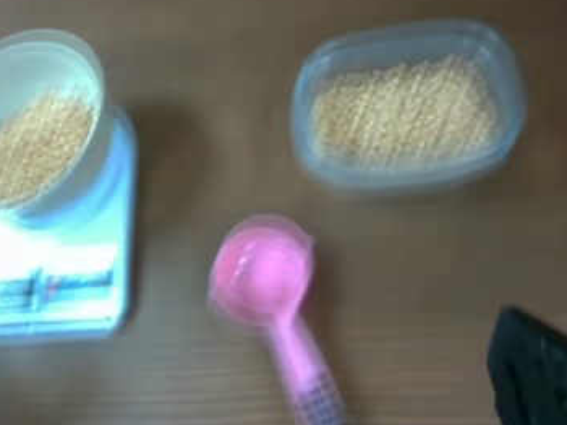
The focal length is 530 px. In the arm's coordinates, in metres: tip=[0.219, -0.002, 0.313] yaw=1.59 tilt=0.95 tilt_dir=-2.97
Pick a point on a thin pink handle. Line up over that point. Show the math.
Thin pink handle: at (305, 375)
Where the gripper would land: (326, 403)
Error right in the image ≈ -0.013 m
Error up in the image ≈ 0.017 m
Image right, in the arm's axes = (cos(yaw), sin(yaw)) = (cos(1.59), sin(1.59)) = (-0.019, 1.000)
Image up, in the arm's axes = (-sin(yaw), cos(yaw)) = (-1.000, -0.019)
Move = error right · image right + error up · image up = -0.013 · (-0.019, 1.000) + 0.017 · (-1.000, -0.019) = (-0.017, -0.013) m
New position = tip + move = (0.219, -0.002) + (-0.017, -0.013) = (0.202, -0.015) m
Distance to move = √((-0.017)² + (-0.013)²) = 0.021 m
Lined up to begin with (within 0.02 m)? 0.021 ≥ 0.02, so no
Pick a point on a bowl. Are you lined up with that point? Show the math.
Bowl: at (410, 42)
Where the gripper would land: (326, 403)
Error right in the image ≈ 0.087 m
Error up in the image ≈ 0.256 m
Image right, in the arm's axes = (cos(yaw), sin(yaw)) = (cos(1.59), sin(1.59)) = (-0.019, 1.000)
Image up, in the arm's axes = (-sin(yaw), cos(yaw)) = (-1.000, -0.019)
Move = error right · image right + error up · image up = 0.087 · (-0.019, 1.000) + 0.256 · (-1.000, -0.019) = (-0.258, 0.082) m
New position = tip + move = (0.219, -0.002) + (-0.258, 0.082) = (-0.039, 0.080) m
Distance to move = √((-0.258)² + 0.082²) = 0.271 m
Lined up (within 0.02 m)? 0.271 ≥ 0.02, so no
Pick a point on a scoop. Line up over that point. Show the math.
Scoop: at (266, 260)
Where the gripper would land: (326, 403)
Error right in the image ≈ -0.041 m
Error up in the image ≈ 0.104 m
Image right, in the arm's axes = (cos(yaw), sin(yaw)) = (cos(1.59), sin(1.59)) = (-0.019, 1.000)
Image up, in the arm's axes = (-sin(yaw), cos(yaw)) = (-1.000, -0.019)
Move = error right · image right + error up · image up = -0.041 · (-0.019, 1.000) + 0.104 · (-1.000, -0.019) = (-0.103, -0.043) m
New position = tip + move = (0.219, -0.002) + (-0.103, -0.043) = (0.116, -0.045) m
Distance to move = √((-0.103)² + (-0.043)²) = 0.112 m
Lined up to begin with (within 0.02 m)? 0.112 ≥ 0.02, so no
